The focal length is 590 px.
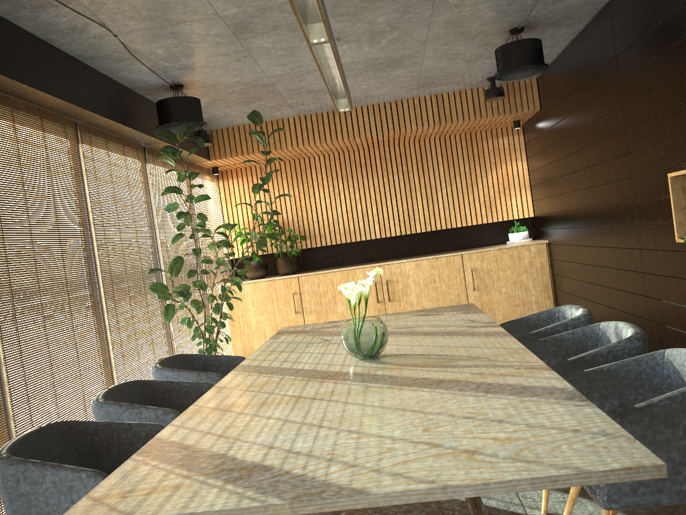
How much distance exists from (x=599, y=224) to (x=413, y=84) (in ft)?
9.27

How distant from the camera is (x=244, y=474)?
6.60 ft

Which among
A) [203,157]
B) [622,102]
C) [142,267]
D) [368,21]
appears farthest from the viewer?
[203,157]

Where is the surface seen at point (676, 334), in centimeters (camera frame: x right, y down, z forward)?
(278, 64, 495)

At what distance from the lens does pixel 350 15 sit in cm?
488

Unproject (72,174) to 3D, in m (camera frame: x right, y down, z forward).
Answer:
(-2.34, -0.72, 5.14)

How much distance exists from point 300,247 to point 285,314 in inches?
46.9

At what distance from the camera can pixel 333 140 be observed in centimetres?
830

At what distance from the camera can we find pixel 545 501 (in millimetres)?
3331

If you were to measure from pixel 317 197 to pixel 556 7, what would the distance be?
4.90 metres

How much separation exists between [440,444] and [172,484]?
92cm

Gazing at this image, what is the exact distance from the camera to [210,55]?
5367mm

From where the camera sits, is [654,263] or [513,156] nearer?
[654,263]

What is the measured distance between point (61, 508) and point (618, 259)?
5398mm

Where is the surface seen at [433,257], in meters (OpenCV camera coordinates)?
(1.34, 0.00, 8.77)

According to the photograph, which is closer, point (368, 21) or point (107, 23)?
point (107, 23)

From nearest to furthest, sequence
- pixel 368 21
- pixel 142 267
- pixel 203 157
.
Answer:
1. pixel 368 21
2. pixel 142 267
3. pixel 203 157

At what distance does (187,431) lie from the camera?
262cm

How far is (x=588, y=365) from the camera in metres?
3.25

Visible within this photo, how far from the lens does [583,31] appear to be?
20.1 ft

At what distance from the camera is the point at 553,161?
780 cm

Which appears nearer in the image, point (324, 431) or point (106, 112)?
point (324, 431)

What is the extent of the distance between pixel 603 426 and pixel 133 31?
14.0 ft
